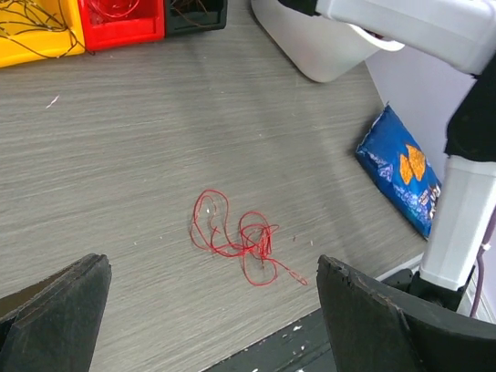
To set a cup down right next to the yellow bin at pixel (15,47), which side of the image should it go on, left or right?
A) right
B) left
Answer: B)
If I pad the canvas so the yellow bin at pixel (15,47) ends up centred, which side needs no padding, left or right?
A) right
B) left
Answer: A)
